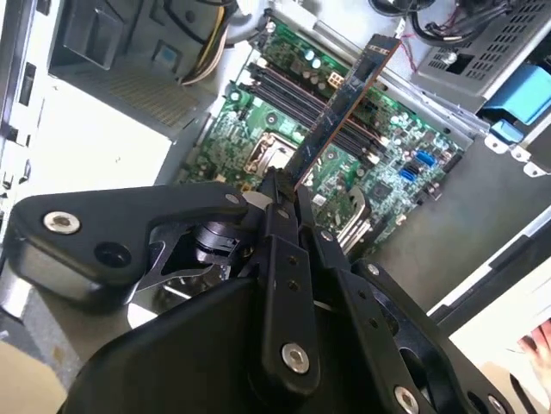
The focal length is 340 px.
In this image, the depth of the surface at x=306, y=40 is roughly 32.2 cm.
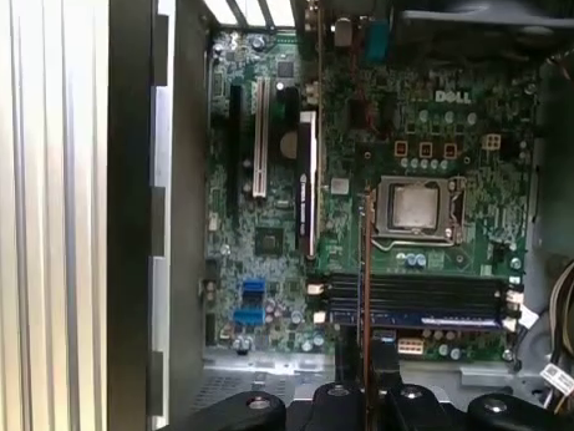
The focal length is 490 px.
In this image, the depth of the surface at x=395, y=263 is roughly 37.4 cm.
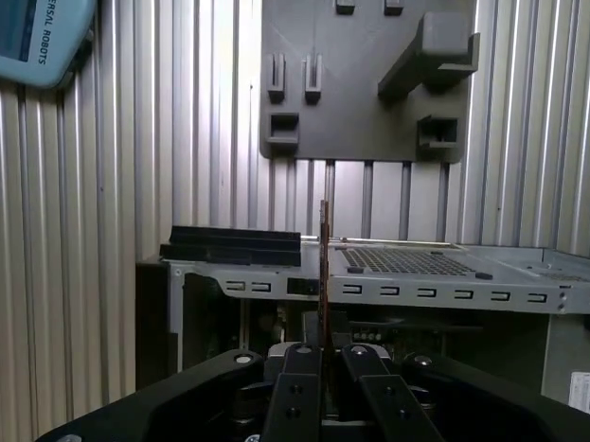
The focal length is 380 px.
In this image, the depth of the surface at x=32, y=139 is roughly 38.2 cm.
